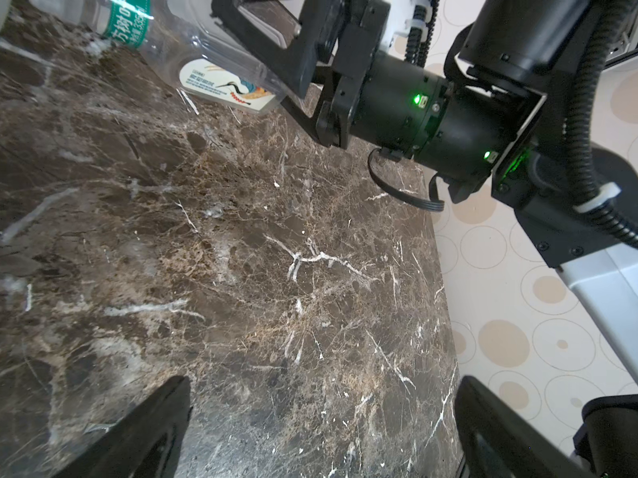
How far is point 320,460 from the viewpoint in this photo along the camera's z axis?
0.259 metres

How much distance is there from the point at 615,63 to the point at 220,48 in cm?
78.9

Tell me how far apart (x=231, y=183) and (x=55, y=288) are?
0.445 feet

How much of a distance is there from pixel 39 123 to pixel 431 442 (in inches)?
23.64

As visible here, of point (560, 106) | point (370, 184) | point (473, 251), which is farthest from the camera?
point (473, 251)

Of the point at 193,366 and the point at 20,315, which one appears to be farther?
the point at 193,366

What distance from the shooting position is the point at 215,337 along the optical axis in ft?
0.669

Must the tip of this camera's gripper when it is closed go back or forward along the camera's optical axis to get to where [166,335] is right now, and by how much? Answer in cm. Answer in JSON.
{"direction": "forward", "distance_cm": 8.5}

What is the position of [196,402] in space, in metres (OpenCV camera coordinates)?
(-0.084, 0.105, 0.185)

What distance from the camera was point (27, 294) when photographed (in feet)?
0.444

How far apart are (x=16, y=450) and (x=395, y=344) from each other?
0.398 meters

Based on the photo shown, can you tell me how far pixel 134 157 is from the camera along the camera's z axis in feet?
0.605

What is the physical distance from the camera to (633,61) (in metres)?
0.531

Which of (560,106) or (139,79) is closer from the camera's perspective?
(560,106)

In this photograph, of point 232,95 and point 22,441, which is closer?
point 22,441

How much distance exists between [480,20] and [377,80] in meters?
0.067

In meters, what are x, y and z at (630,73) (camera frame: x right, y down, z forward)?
(0.631, -0.314, 0.533)

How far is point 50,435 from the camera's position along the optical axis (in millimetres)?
132

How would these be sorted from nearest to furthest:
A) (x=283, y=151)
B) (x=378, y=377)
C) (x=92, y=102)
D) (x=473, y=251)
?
(x=92, y=102) → (x=283, y=151) → (x=378, y=377) → (x=473, y=251)

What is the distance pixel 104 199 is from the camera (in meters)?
0.167

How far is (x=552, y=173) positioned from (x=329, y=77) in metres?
0.155

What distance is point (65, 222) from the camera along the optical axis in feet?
0.497

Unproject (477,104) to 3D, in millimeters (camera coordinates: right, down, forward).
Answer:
(106, -84, 177)

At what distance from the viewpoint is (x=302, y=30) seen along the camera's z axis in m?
0.142

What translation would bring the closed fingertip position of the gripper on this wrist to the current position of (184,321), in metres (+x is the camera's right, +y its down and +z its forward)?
(-0.095, 0.003, 0.095)

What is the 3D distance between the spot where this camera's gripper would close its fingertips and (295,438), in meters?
0.190

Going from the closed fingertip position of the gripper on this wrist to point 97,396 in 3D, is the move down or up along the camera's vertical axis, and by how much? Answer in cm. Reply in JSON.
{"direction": "down", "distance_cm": 2.9}
